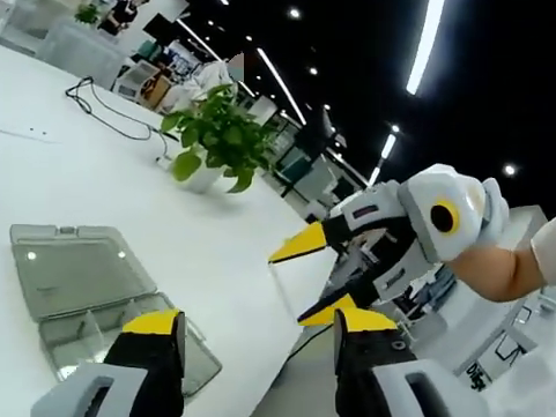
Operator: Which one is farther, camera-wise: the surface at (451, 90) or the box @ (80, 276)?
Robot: surface at (451, 90)
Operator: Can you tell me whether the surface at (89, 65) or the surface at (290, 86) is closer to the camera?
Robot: surface at (89, 65)
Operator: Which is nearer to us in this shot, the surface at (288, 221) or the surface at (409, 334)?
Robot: surface at (288, 221)
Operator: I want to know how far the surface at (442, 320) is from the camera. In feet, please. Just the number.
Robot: 6.1
